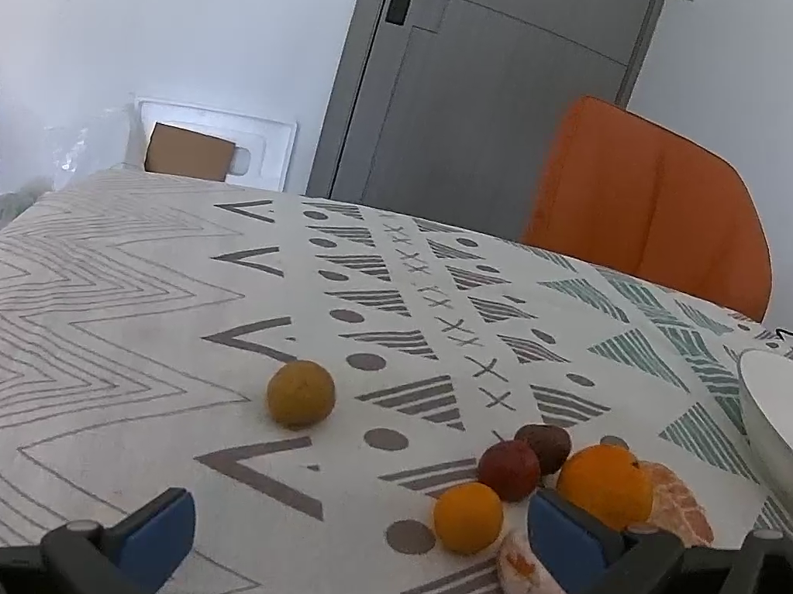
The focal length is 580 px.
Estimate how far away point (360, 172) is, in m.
1.614
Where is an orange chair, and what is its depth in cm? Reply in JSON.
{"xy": [649, 207], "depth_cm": 76.7}
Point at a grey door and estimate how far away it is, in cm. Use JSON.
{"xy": [509, 36], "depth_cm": 142.8}
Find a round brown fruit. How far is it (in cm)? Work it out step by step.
Location: (301, 393)
Endpoints: (266, 394), (336, 394)
Span in the image = 336 - 266 = 70 px
Physical span: about 2.7 cm
Depth = focal length * physical span / span in the image = 580 * 2.7 / 70 = 22.4 cm
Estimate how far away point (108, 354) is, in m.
0.227
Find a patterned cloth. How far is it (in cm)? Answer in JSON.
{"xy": [98, 338], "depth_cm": 23.5}
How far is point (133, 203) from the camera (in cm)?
36.6
